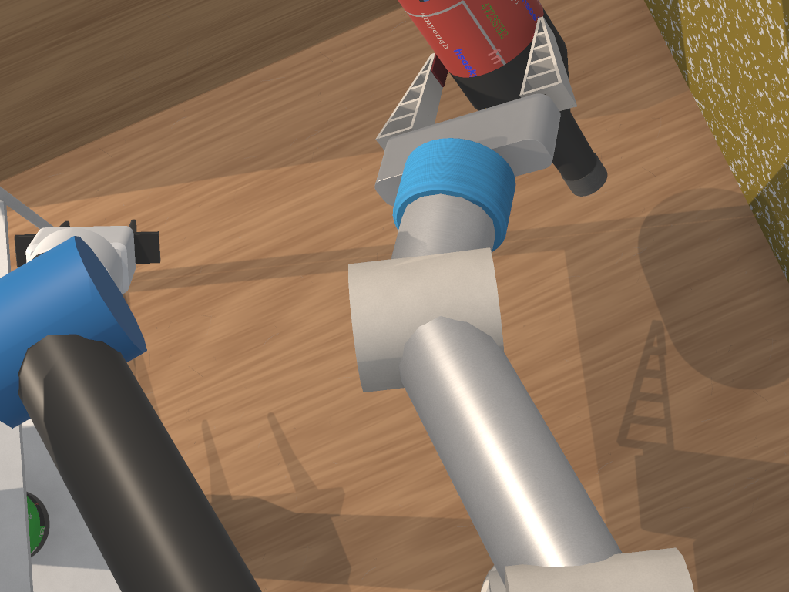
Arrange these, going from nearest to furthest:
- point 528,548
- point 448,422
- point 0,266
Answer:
1. point 528,548
2. point 448,422
3. point 0,266

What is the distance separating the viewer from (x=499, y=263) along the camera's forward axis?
1.217m

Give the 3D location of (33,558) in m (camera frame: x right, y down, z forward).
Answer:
(-0.333, 0.242, 1.183)

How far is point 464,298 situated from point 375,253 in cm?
54.1

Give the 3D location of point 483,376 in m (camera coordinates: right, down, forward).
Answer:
(0.046, 0.041, 0.659)

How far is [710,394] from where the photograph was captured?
46.65 inches

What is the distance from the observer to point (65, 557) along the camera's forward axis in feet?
3.876

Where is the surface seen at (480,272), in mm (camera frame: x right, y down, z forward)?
(47, -13, 694)

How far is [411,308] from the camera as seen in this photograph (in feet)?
2.258

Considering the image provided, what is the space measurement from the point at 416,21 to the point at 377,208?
41.5 centimetres

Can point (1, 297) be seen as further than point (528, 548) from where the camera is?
Yes

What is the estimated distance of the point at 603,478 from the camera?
3.858 feet

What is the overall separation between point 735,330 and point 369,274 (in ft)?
1.955

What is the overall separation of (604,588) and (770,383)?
67.2 cm

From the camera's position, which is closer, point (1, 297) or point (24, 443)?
point (1, 297)

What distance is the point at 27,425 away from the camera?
1205mm

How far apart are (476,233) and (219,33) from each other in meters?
0.721

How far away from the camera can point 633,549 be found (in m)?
1.163

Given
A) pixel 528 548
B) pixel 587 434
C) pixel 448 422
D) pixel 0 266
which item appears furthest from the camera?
pixel 587 434

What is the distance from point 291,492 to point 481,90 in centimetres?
48.6

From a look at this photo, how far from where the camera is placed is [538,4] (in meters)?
0.846

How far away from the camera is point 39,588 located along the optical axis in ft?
3.863

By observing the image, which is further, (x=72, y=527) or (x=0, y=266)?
(x=72, y=527)
